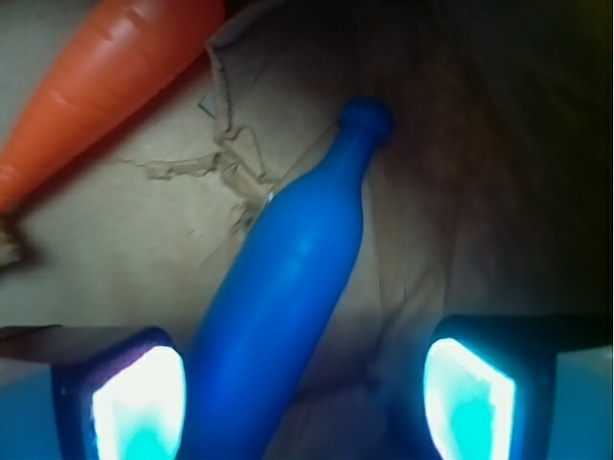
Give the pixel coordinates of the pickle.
I can't spot any pickle.

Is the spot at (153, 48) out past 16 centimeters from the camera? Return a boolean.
false

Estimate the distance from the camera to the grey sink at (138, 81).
This image doesn't seem to have a grey sink in it.

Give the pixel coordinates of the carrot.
(95, 85)

